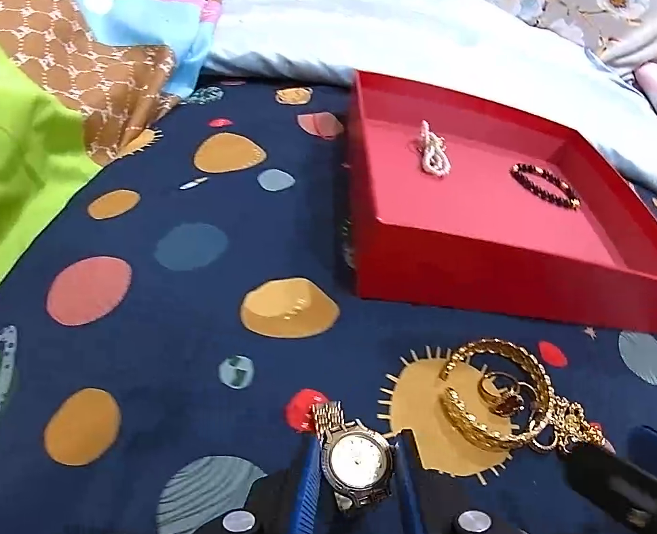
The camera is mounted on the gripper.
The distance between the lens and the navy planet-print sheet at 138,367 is 6.4 in.
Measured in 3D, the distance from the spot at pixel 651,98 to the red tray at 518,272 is 47.0 in.
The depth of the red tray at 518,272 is 7.6 in.
